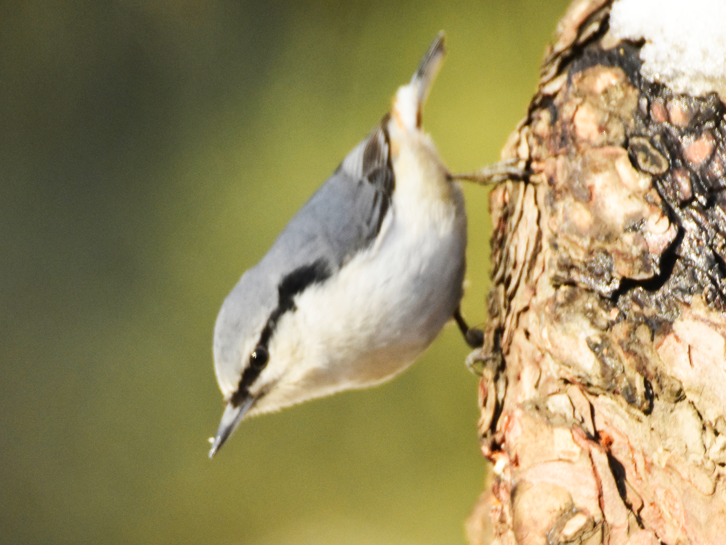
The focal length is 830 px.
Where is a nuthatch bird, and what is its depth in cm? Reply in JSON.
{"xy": [351, 275], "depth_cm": 21.3}
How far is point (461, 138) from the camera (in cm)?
27.1
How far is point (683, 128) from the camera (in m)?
0.16
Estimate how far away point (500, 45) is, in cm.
26.1
